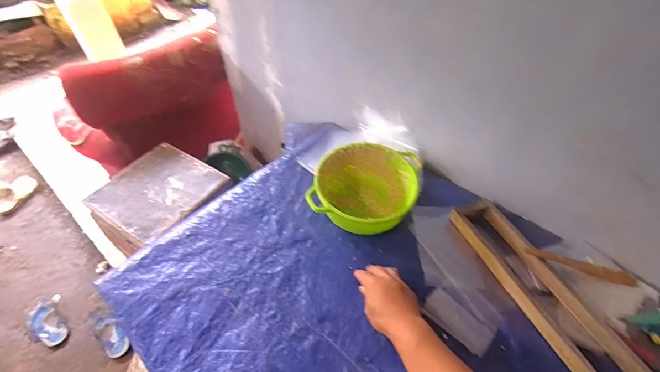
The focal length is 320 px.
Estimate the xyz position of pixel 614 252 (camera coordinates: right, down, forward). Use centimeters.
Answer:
(55.5, 13.0, 62.5)

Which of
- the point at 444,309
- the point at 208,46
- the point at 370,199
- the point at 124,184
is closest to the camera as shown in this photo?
the point at 444,309

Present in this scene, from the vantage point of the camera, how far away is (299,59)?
93.0 cm

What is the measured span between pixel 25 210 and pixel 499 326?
8.041 feet

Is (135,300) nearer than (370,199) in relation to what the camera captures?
Yes

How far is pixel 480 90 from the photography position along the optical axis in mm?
655

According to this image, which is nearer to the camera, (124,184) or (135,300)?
(135,300)

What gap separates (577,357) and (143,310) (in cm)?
71.9

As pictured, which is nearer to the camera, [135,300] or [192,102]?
[135,300]

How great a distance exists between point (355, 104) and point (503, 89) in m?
0.367

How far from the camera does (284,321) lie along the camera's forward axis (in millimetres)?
556

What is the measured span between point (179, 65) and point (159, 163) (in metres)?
0.406

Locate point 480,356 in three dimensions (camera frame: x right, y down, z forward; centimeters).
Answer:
(24.2, 27.5, 51.6)

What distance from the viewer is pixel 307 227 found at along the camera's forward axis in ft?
2.262

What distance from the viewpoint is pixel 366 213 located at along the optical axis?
72.0 cm

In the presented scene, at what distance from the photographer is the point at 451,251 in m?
0.655

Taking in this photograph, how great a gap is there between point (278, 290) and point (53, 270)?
1673mm

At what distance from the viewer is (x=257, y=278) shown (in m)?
0.611

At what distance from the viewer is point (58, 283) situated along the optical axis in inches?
62.60

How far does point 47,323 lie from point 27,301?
200 mm

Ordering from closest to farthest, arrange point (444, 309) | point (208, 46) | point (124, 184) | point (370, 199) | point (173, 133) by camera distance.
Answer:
point (444, 309)
point (370, 199)
point (124, 184)
point (208, 46)
point (173, 133)

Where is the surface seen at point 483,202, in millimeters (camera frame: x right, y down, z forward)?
(331, 36, 692)

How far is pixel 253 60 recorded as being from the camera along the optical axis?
1.093 m
